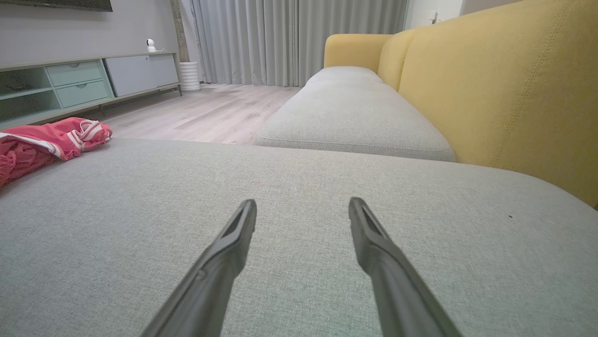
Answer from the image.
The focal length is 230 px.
Question: Does point (495, 89) lie beyond 3 ft of the camera?
Answer: no

Question: Point (86, 250) further away than point (142, 62)?
Answer: no

Question: Range to point (311, 35)? Give it in feet. Just the number.
Answer: 11

Question: Tell me by how much point (104, 19) is farther from the camera than point (437, 88). Give it in feet. Just the number.
Answer: 4

Question: What depth would a depth sensor at the camera report for point (291, 64)? Give it in feet. Just the number.
Answer: 11

